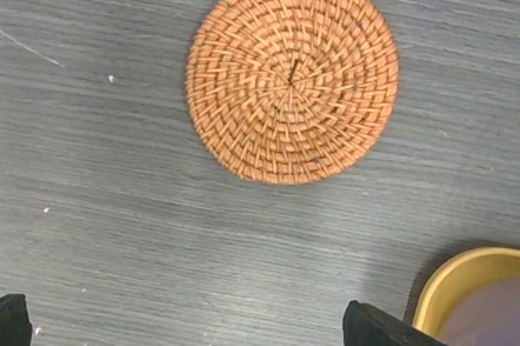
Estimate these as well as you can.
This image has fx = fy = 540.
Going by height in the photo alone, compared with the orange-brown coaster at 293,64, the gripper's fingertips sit lower.
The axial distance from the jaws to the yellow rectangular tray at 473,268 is 8 centimetres.
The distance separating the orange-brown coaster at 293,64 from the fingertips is 15 centimetres.
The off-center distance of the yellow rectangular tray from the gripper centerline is 14 centimetres right.
